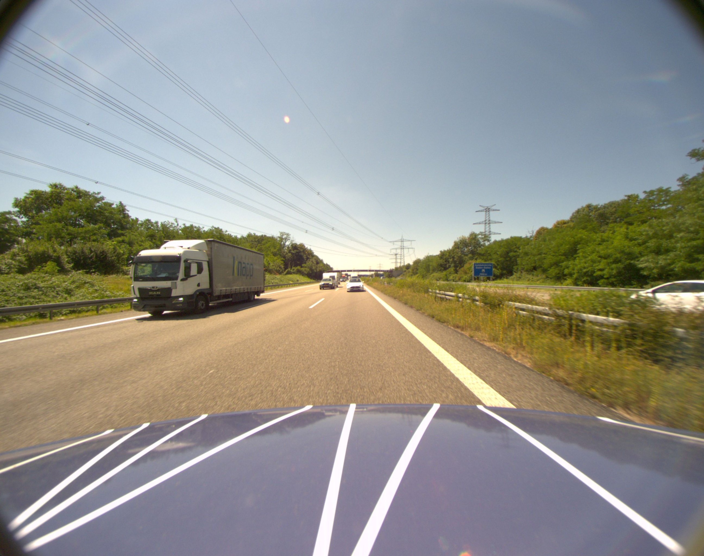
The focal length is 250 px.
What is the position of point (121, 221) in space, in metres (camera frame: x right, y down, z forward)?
(-38.92, -9.89, 41.52)

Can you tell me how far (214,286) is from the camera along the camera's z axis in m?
12.9

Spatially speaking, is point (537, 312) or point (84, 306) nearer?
point (537, 312)

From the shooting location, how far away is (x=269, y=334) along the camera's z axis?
7449 millimetres

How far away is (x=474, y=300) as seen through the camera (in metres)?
8.39

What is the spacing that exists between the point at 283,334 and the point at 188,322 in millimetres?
5250

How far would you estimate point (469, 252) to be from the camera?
207ft

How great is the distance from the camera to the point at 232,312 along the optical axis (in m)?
13.1

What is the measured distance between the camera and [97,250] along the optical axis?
74.8ft

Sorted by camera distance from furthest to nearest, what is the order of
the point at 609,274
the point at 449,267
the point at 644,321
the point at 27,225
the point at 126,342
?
the point at 449,267 > the point at 27,225 > the point at 609,274 > the point at 126,342 > the point at 644,321

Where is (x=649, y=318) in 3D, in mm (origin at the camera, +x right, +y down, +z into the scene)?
(4714, 597, 3939)

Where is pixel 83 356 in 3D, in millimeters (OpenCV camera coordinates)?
(-6338, 1774, 5813)

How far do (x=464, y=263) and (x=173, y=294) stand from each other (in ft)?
208

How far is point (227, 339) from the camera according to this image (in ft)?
23.3

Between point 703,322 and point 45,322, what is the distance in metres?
19.7

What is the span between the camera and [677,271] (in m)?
21.6

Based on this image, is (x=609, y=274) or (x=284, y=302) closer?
(x=284, y=302)

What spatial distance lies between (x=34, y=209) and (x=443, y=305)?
61.7 meters

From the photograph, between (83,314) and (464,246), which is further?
(464,246)

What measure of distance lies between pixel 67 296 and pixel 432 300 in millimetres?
20992

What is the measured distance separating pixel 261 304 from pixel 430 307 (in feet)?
36.2

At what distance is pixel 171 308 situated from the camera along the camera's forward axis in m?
10.7

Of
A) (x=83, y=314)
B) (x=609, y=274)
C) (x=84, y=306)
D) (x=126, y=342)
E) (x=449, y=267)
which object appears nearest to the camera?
(x=126, y=342)
